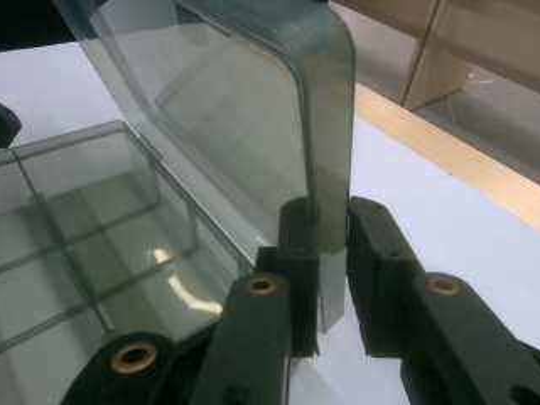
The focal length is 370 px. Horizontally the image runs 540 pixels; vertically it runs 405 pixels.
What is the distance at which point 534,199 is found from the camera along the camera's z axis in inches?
12.75

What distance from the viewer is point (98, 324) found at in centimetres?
19.2

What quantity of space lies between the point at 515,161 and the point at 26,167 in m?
1.681

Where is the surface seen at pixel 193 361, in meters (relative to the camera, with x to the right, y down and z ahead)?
(-0.013, 0.027, 0.062)

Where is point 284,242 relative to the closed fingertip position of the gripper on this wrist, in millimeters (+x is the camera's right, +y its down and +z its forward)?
(-14, 0, -28)

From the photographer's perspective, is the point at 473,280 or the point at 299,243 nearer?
the point at 299,243

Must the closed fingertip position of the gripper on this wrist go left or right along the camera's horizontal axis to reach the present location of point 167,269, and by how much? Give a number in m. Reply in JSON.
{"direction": "left", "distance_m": 0.076}

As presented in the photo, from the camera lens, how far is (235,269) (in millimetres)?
200

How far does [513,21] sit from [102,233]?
1.486 meters

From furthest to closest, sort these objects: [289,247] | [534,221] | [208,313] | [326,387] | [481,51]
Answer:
[481,51]
[534,221]
[208,313]
[326,387]
[289,247]

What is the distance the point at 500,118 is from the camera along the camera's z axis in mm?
1682

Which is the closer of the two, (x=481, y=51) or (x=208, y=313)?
(x=208, y=313)

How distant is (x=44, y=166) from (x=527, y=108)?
7.164 feet

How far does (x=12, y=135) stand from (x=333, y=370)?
22.8cm

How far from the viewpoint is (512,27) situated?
1.204 metres

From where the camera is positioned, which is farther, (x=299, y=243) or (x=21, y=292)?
(x=21, y=292)

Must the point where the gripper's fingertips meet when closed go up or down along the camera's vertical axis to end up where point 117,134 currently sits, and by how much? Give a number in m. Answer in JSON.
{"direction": "up", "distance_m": 0.054}

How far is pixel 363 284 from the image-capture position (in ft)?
0.272

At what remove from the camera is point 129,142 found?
0.840ft

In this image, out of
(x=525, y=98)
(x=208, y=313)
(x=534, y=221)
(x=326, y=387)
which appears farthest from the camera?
(x=525, y=98)

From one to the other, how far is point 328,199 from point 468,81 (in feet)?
7.164

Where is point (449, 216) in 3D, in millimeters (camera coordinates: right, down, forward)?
(137, 11, 270)

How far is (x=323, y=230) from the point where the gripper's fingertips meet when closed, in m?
0.015

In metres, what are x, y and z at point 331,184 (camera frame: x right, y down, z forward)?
(0.016, -0.004, 0.091)

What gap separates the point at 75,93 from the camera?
349 millimetres

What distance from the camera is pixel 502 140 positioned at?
5.032 ft

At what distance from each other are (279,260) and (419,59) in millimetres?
1603
